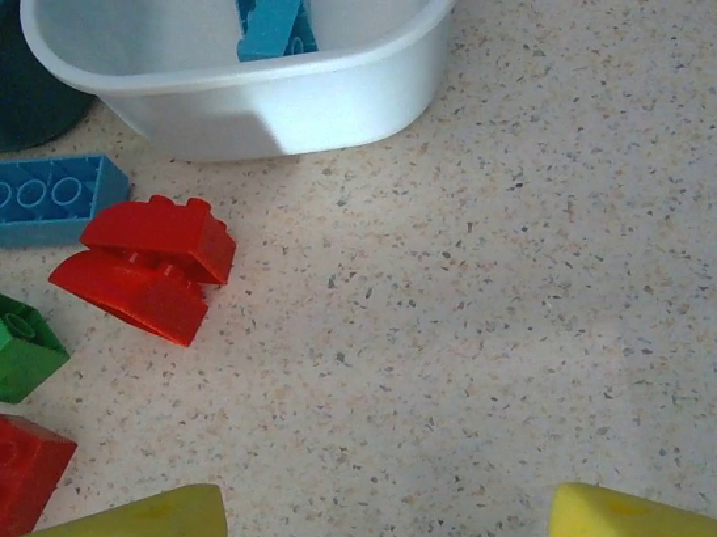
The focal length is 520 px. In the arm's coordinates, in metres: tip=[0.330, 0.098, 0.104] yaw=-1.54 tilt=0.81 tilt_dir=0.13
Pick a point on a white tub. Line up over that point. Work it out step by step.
White tub: at (156, 58)
Spot straight below the gripper: (413, 506)
Error right in the picture ≈ -0.118 m
Error up in the picture ≈ 0.205 m
Picture right, in the arm's axes = (cos(yaw), sin(yaw)) = (cos(-1.54), sin(-1.54)) = (0.031, -1.000)
Picture up, in the arm's axes = (-sin(yaw), cos(yaw)) = (1.000, 0.031)
Move = error right * picture right + error up * picture up = -0.118 * (0.031, -1.000) + 0.205 * (1.000, 0.031) = (0.201, 0.124) m
Target = tip + move = (0.330, 0.098) + (0.201, 0.124) = (0.531, 0.222) m
Distance to move = sqrt(0.201^2 + 0.124^2) = 0.236 m
Already lined up (within 0.02 m)? 0.236 >= 0.02, so no
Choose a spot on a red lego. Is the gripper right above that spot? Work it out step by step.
Red lego: at (159, 248)
Spot straight below the gripper: (413, 506)
Error right in the picture ≈ -0.088 m
Error up in the picture ≈ 0.090 m
Picture right, in the arm's axes = (cos(yaw), sin(yaw)) = (cos(-1.54), sin(-1.54)) = (0.031, -1.000)
Picture up, in the arm's axes = (-sin(yaw), cos(yaw)) = (1.000, 0.031)
Move = error right * picture right + error up * picture up = -0.088 * (0.031, -1.000) + 0.090 * (1.000, 0.031) = (0.087, 0.091) m
Target = tip + move = (0.330, 0.098) + (0.087, 0.091) = (0.417, 0.189) m
Distance to move = sqrt(0.087^2 + 0.091^2) = 0.126 m
Lined up (within 0.02 m)? 0.126 >= 0.02, so no
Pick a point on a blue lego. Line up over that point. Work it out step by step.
Blue lego: at (33, 202)
Spot straight below the gripper: (413, 506)
Error right in the picture ≈ -0.160 m
Error up in the picture ≈ 0.124 m
Picture right, in the arm's axes = (cos(yaw), sin(yaw)) = (cos(-1.54), sin(-1.54)) = (0.031, -1.000)
Picture up, in the arm's axes = (-sin(yaw), cos(yaw)) = (1.000, 0.031)
Move = error right * picture right + error up * picture up = -0.160 * (0.031, -1.000) + 0.124 * (1.000, 0.031) = (0.119, 0.164) m
Target = tip + move = (0.330, 0.098) + (0.119, 0.164) = (0.449, 0.262) m
Distance to move = sqrt(0.119^2 + 0.164^2) = 0.203 m
Already lined up (within 0.02 m)? 0.203 >= 0.02, so no
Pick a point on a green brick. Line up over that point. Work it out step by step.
Green brick: at (11, 350)
Spot straight below the gripper: (413, 506)
Error right in the picture ≈ -0.144 m
Error up in the picture ≈ 0.054 m
Picture right, in the arm's axes = (cos(yaw), sin(yaw)) = (cos(-1.54), sin(-1.54)) = (0.031, -1.000)
Picture up, in the arm's axes = (-sin(yaw), cos(yaw)) = (1.000, 0.031)
Move = error right * picture right + error up * picture up = -0.144 * (0.031, -1.000) + 0.054 * (1.000, 0.031) = (0.050, 0.146) m
Target = tip + move = (0.330, 0.098) + (0.050, 0.146) = (0.380, 0.244) m
Distance to move = sqrt(0.050^2 + 0.146^2) = 0.154 m
Already lined up (within 0.02 m)? 0.154 >= 0.02, so no
